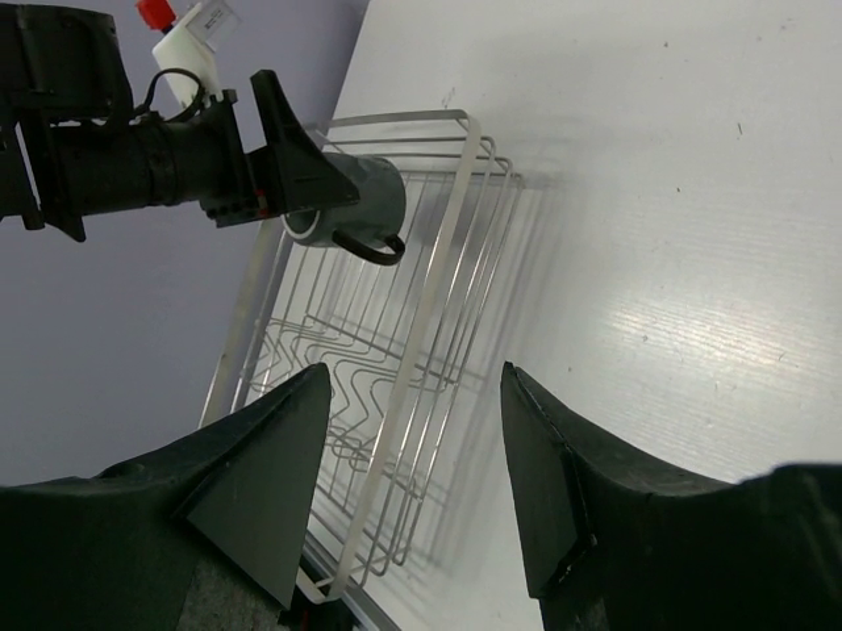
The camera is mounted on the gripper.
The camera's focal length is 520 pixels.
Question: In the frame, which way do you look from the dish rack at x=392, y=329 to find the dark mug at x=361, y=229: down or up?
Answer: Up.

Question: Is the tool center point of the end effector to the left of the dark mug at x=361, y=229?
Answer: No.

Question: Should the gripper translate right or left in the image frame to decrease separation from the dish rack at x=392, y=329?
Answer: Left.

